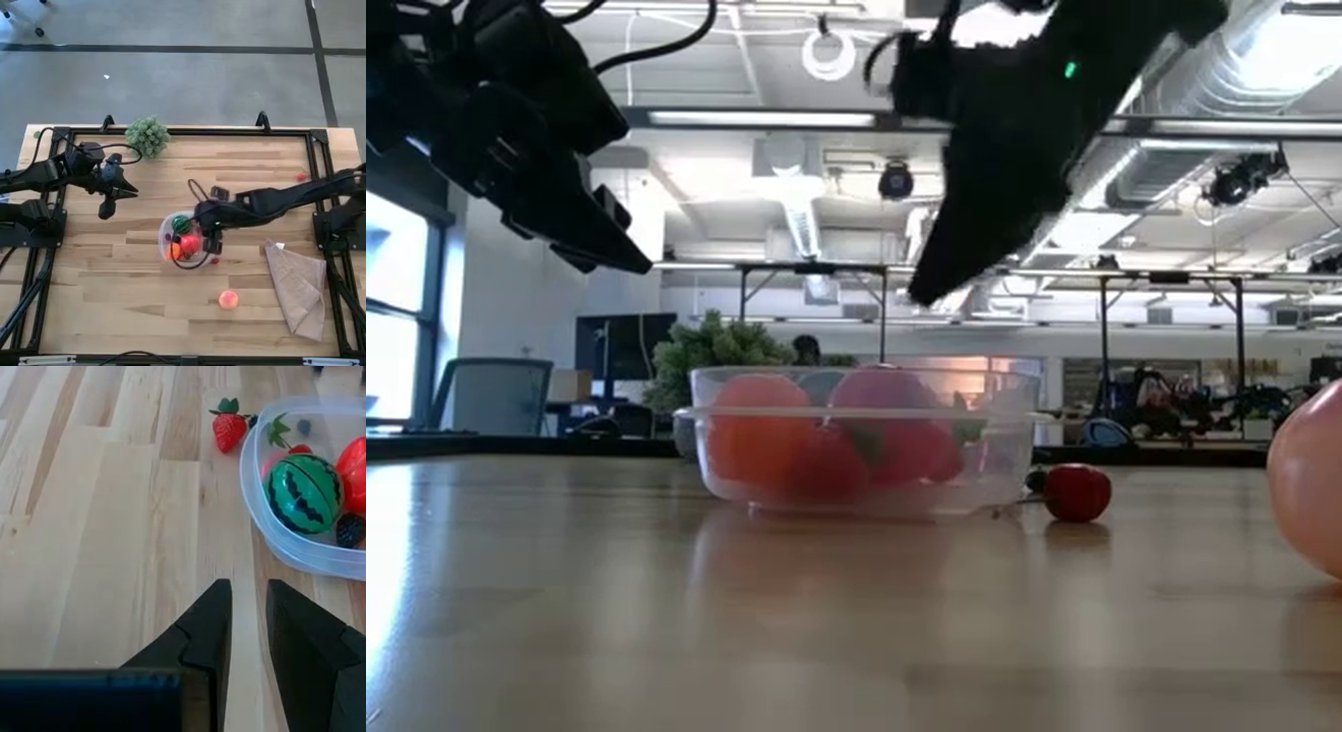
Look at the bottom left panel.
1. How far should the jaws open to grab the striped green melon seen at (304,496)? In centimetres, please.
About 5.0 centimetres.
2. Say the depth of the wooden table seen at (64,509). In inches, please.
About 11.6 inches.
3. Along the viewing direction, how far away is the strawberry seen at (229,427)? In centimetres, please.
Approximately 33.1 centimetres.
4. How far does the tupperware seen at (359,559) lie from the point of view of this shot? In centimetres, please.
Roughly 24.6 centimetres.
